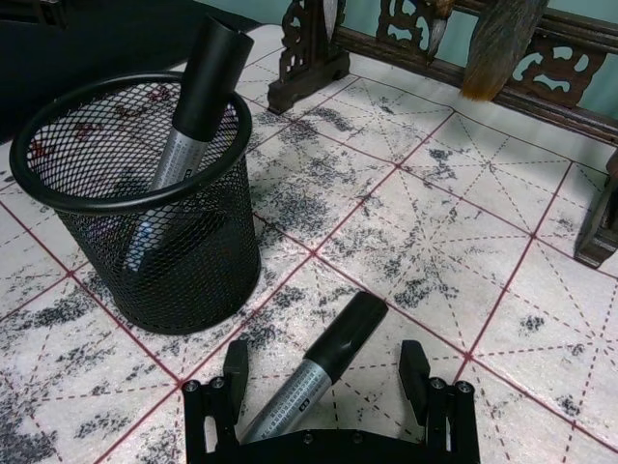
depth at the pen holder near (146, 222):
13.7 centimeters
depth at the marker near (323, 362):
17.1 centimeters
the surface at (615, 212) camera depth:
22.0 centimeters
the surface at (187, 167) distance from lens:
16.9 centimeters
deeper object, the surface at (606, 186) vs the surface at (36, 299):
the surface at (606, 186)
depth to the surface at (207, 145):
17.0 centimeters
